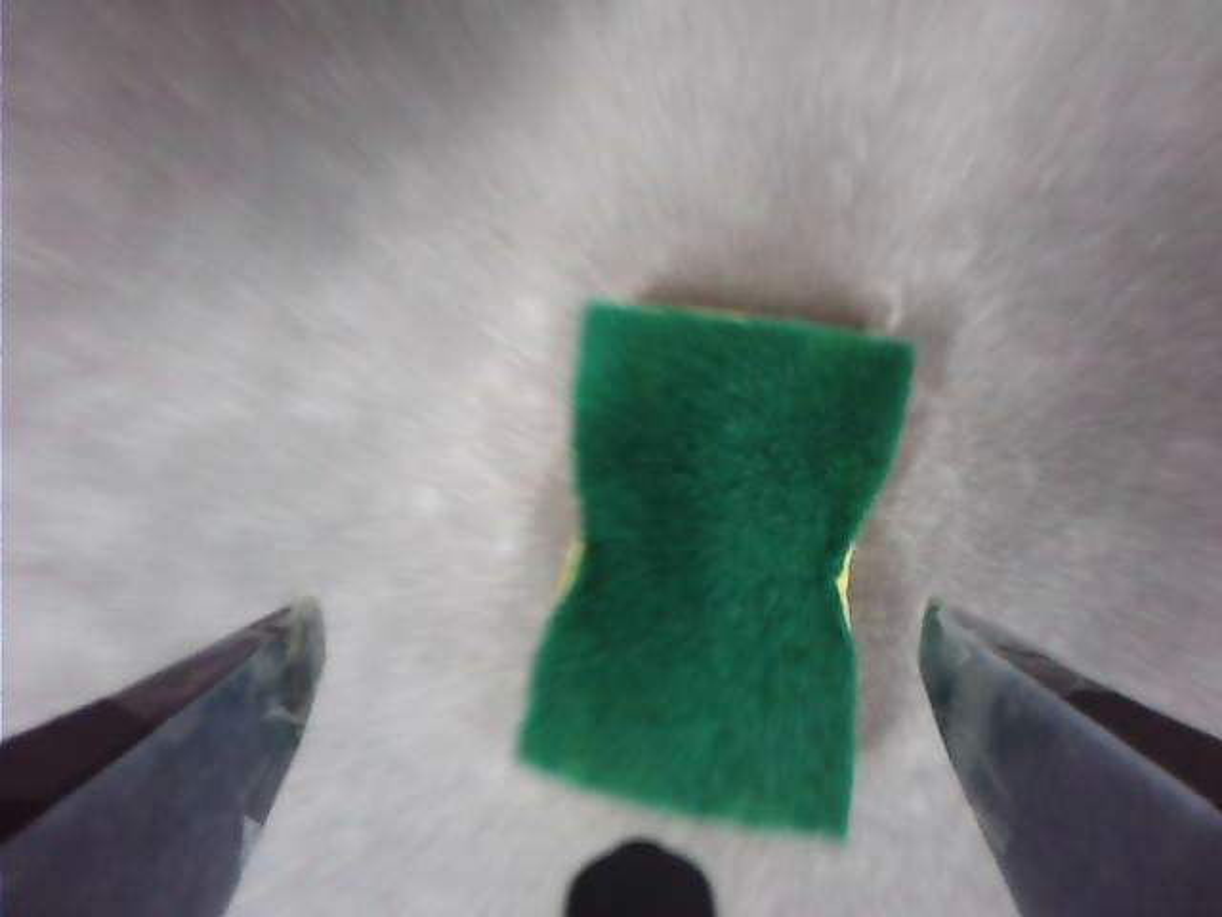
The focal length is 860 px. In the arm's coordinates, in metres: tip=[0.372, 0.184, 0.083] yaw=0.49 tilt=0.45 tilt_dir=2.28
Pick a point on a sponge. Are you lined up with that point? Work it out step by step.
Sponge: pixel (716, 554)
Spot straight below the gripper: (644, 598)
Gap right in the picture ≈ 0.014 m
Gap up in the picture ≈ 0.009 m
Picture right, in the arm's axes = (cos(yaw), sin(yaw)) = (cos(0.49), sin(0.49)) = (0.882, 0.471)
Picture up, in the arm's axes = (-sin(yaw), cos(yaw)) = (-0.471, 0.882)
Move = gap right × picture right + gap up × picture up = 0.014 × (0.882, 0.471) + 0.009 × (-0.471, 0.882) = (0.008, 0.015) m
Target = tip + move = (0.372, 0.184) + (0.008, 0.015) = (0.380, 0.199) m
Distance to move = √(0.008² + 0.015²) = 0.017 m
Lined up (within 0.02 m)? 0.017 < 0.02, so yes
